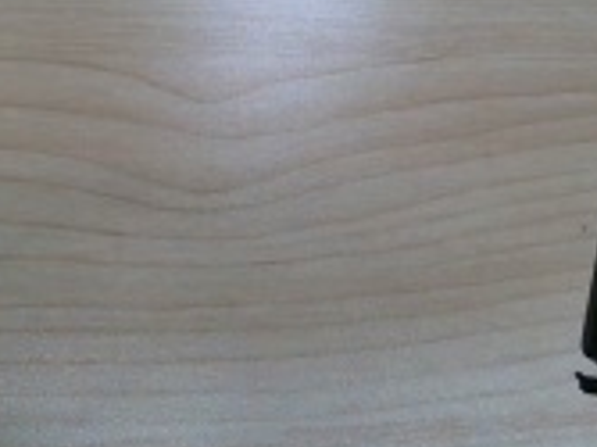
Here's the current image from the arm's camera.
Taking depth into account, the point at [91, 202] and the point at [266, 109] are 1.7 inches apart.
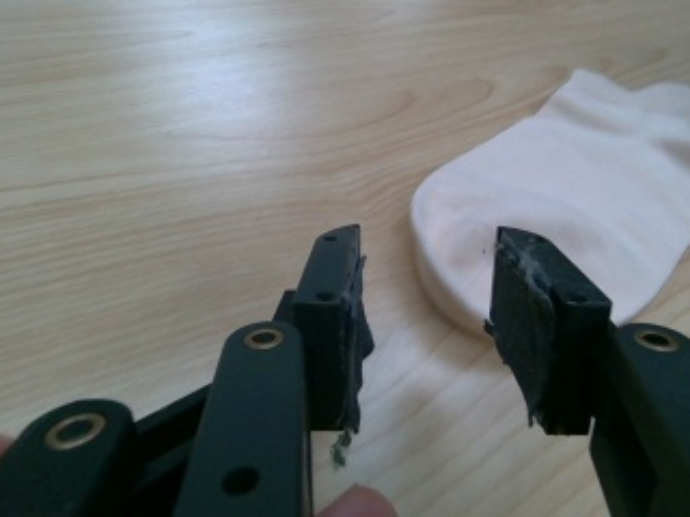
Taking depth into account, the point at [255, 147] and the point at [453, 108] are 3.4 inches apart.
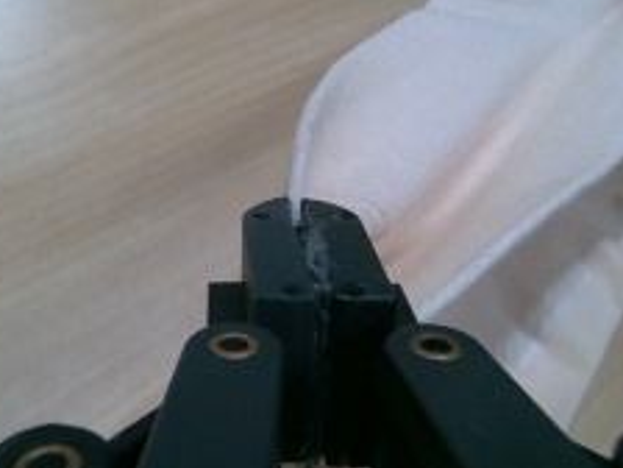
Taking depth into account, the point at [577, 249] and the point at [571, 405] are 2.2 inches apart.
